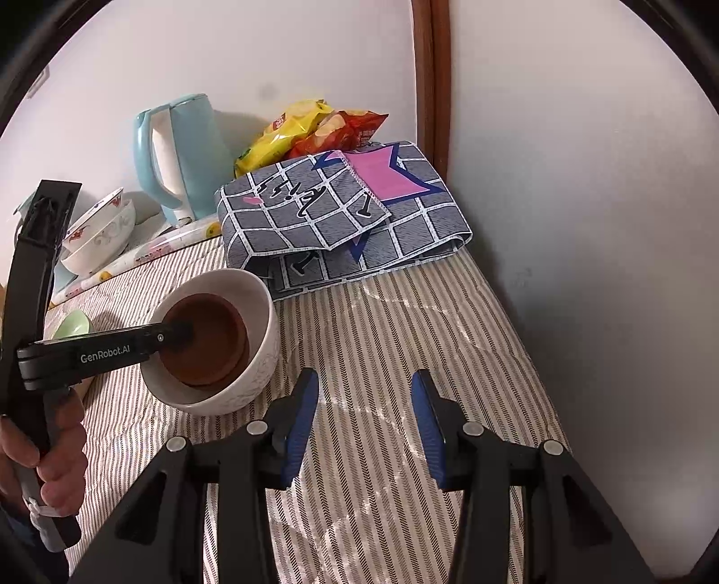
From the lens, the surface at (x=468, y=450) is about 7.0cm away.
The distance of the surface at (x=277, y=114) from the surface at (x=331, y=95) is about 10.4cm.
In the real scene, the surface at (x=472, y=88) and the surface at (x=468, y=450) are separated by 48.1cm, point to point.
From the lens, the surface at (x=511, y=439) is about 16.9cm away.
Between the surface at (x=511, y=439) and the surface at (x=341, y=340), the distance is 16.0cm.
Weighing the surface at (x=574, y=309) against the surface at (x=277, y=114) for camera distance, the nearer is the surface at (x=574, y=309).
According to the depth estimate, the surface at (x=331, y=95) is 39.7cm from the camera.
